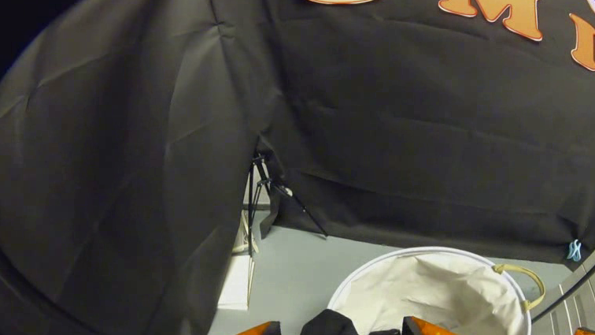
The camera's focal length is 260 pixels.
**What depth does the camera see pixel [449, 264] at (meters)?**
0.471m, roughly.

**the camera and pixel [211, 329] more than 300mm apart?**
Yes.

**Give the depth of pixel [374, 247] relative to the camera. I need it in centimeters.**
Close to 101.2cm.

